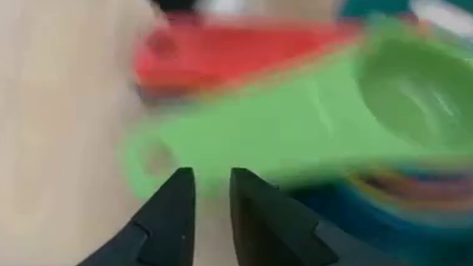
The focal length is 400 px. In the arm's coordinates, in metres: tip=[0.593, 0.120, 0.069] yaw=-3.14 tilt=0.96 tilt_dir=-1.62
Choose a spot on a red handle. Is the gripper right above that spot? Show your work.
Red handle: at (216, 46)
Spot straight below the gripper: (216, 190)
Error right in the picture ~ 0.002 m
Error up in the picture ~ 0.052 m
Picture right, in the arm's axes = (cos(yaw), sin(yaw)) = (cos(-3.14), sin(-3.14)) = (-1.000, -0.002)
Picture up, in the arm's axes = (-sin(yaw), cos(yaw)) = (0.002, -1.000)
Move = error right * picture right + error up * picture up = 0.002 * (-1.000, -0.002) + 0.052 * (0.002, -1.000) = (-0.002, -0.052) m
Target = tip + move = (0.593, 0.120) + (-0.002, -0.052) = (0.591, 0.068) m
Length of the move = sqrt((-0.002)**2 + (-0.052)**2) = 0.052 m
Lined up (within 0.02 m)? 0.052 >= 0.02, so no
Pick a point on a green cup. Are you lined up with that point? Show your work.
Green cup: at (428, 97)
Spot straight below the gripper: (216, 190)
Error right in the picture ~ 0.072 m
Error up in the picture ~ 0.035 m
Picture right, in the arm's axes = (cos(yaw), sin(yaw)) = (cos(-3.14), sin(-3.14)) = (-1.000, -0.002)
Picture up, in the arm's axes = (-sin(yaw), cos(yaw)) = (0.002, -1.000)
Move = error right * picture right + error up * picture up = 0.072 * (-1.000, -0.002) + 0.035 * (0.002, -1.000) = (-0.072, -0.035) m
Target = tip + move = (0.593, 0.120) + (-0.072, -0.035) = (0.521, 0.085) m
Length of the move = sqrt((-0.072)**2 + (-0.035)**2) = 0.080 m
Lined up (within 0.02 m)? 0.080 >= 0.02, so no
